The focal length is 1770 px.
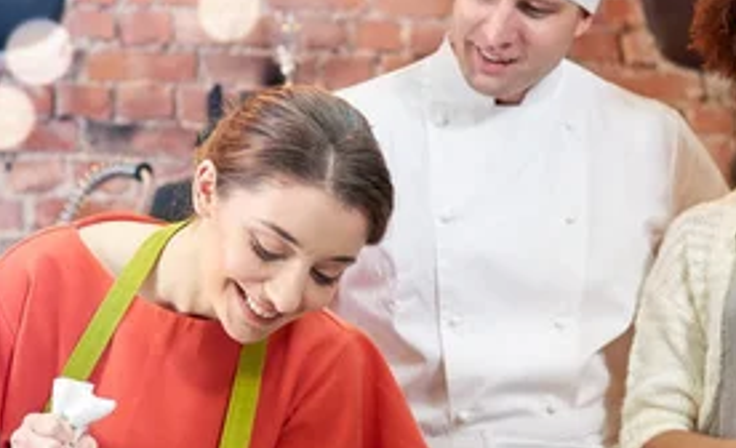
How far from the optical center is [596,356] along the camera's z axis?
245cm

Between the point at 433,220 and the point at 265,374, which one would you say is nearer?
the point at 265,374

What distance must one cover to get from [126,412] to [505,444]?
627 mm

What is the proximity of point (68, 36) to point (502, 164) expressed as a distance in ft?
5.88

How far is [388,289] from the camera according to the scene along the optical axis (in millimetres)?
2427

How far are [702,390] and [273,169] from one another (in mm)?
699

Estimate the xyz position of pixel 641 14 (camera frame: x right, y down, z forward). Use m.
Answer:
(0.66, -0.50, 4.31)

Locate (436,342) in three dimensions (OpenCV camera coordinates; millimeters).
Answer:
(92, 162, 2410)

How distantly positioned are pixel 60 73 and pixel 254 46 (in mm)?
451

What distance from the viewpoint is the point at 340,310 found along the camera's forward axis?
2449 millimetres

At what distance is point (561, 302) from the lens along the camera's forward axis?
2446 mm

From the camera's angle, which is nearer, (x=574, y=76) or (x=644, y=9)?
(x=574, y=76)

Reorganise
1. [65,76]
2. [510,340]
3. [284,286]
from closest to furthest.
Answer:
[284,286]
[510,340]
[65,76]

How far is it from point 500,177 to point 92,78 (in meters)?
1.74

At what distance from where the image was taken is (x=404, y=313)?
242 centimetres

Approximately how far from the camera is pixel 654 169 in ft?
8.35

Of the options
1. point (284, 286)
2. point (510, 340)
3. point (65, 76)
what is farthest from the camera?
point (65, 76)

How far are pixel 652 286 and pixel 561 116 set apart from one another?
331 mm

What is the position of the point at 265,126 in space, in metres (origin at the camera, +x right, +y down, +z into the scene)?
(-0.11, -0.10, 1.88)

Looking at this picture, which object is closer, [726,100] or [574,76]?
[574,76]

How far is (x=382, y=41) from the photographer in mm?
4164

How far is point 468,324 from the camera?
2421 mm

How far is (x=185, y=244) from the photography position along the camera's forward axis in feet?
6.63
